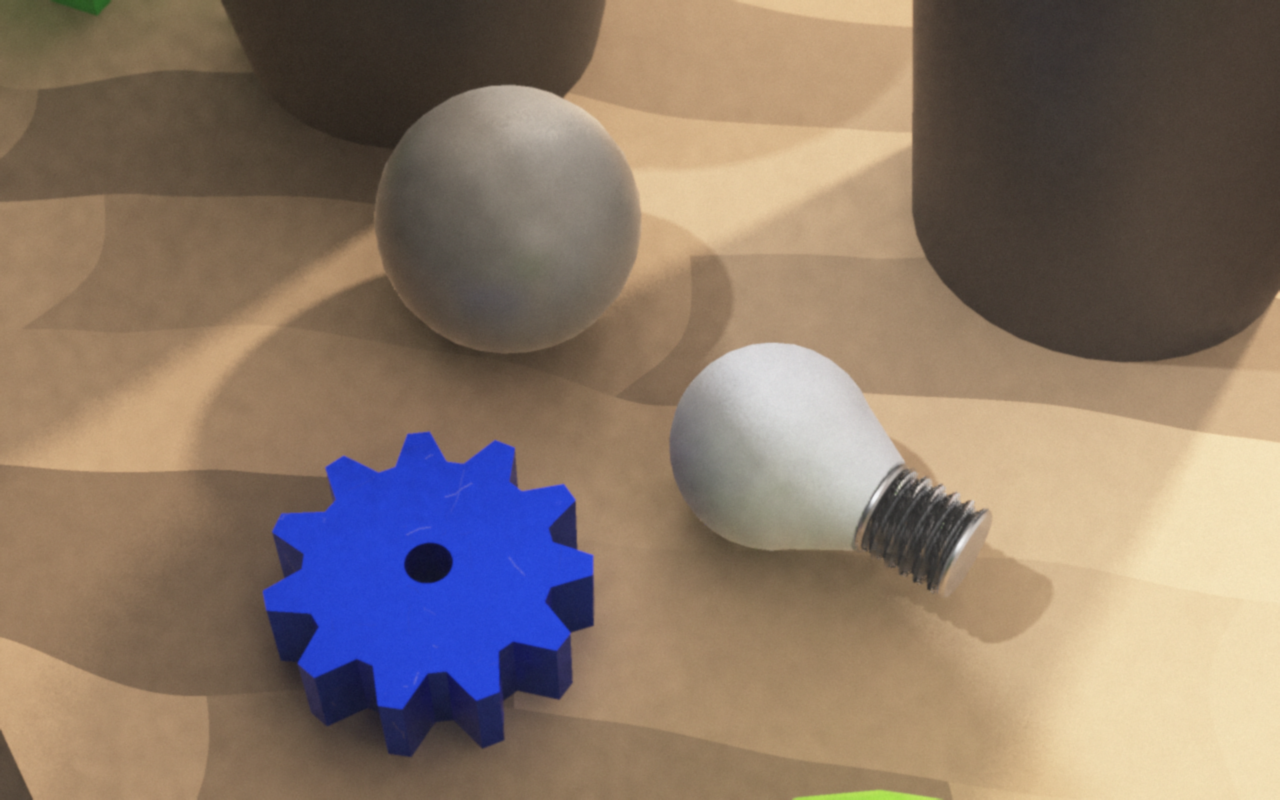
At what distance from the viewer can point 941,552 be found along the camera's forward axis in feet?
0.806

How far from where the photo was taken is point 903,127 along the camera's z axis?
0.322 metres

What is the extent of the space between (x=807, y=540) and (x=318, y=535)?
66 millimetres

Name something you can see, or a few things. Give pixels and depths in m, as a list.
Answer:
- bulb (813, 468): 0.248 m

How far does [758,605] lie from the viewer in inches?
10.32

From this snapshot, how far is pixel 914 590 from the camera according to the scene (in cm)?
26.4

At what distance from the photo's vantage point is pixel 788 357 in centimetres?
25.4

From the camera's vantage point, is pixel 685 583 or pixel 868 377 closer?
pixel 685 583

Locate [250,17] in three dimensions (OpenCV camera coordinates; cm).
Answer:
(-6.3, -6.2, 30.1)

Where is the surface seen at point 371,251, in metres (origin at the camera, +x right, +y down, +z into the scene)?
(-0.043, -0.024, 0.303)

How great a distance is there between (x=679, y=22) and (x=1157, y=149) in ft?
0.379

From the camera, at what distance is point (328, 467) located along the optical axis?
26.0 centimetres

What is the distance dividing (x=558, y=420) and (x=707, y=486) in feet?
0.125

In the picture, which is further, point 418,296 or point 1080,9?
point 418,296

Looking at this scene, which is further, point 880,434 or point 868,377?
point 868,377

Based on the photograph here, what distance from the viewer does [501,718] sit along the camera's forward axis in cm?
24.4

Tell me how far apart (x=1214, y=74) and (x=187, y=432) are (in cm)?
15.4

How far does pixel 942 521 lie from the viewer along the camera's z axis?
247mm
